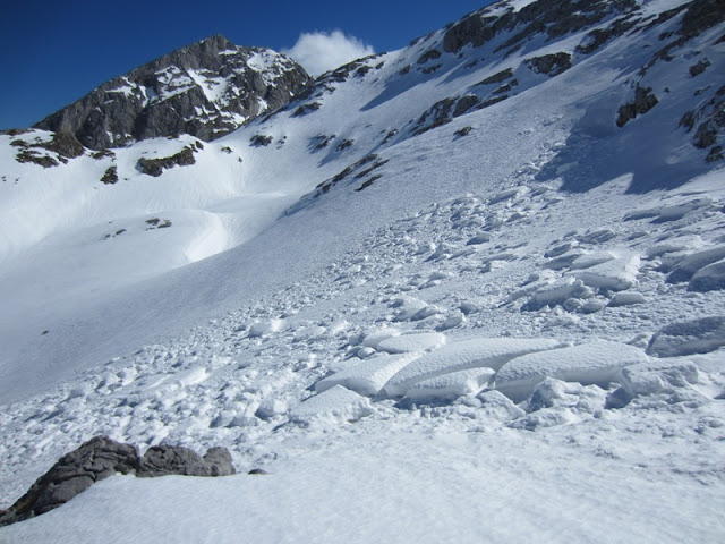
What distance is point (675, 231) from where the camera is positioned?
22.9ft

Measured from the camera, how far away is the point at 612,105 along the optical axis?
15.9 metres

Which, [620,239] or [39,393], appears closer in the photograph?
[620,239]

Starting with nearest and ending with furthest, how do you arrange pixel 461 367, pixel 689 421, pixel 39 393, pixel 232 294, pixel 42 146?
pixel 689 421
pixel 461 367
pixel 39 393
pixel 232 294
pixel 42 146

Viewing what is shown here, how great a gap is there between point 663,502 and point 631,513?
21 centimetres

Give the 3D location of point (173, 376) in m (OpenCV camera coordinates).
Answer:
(-3.71, 2.06, 7.88)

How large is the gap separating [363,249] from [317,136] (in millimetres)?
58117

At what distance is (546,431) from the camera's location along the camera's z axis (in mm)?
3404

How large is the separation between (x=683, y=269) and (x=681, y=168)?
6481 mm

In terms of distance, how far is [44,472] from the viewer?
222 inches

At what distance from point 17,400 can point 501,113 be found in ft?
81.2

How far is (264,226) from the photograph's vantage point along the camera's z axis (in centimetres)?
3431

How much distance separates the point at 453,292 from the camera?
806 centimetres

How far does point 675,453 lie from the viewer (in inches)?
107

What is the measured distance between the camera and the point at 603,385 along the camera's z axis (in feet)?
12.5

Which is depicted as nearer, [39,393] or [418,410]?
[418,410]

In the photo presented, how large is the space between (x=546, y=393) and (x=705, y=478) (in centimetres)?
145

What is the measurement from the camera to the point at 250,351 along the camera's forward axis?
8.27 metres

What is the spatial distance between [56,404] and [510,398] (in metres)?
9.13

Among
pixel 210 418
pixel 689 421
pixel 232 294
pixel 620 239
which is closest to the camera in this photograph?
pixel 689 421

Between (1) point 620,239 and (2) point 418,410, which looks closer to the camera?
(2) point 418,410

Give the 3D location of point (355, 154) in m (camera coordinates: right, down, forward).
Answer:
(-1.03, -16.48, 56.31)

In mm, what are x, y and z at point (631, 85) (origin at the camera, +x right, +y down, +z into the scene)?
(10632, -7364, 15836)
